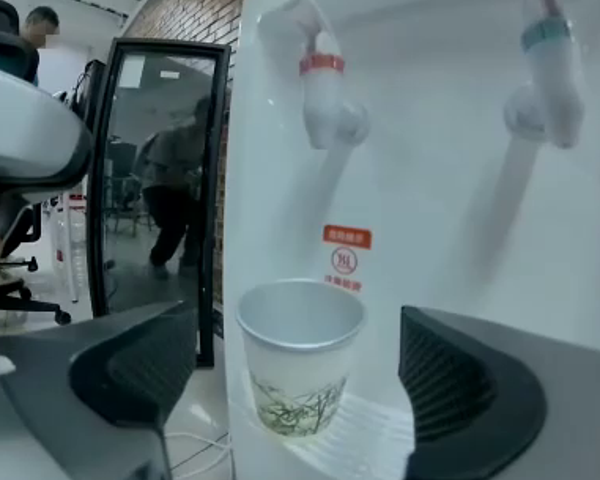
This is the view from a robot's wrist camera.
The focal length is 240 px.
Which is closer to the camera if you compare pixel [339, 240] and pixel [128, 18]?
pixel [339, 240]
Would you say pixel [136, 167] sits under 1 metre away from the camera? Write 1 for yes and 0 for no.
1
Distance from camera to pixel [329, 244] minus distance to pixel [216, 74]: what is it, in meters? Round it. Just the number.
-0.39
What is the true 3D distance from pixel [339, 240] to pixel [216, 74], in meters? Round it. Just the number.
0.66
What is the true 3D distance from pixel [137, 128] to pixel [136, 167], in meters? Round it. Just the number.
0.11
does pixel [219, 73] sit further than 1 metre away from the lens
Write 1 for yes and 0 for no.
0
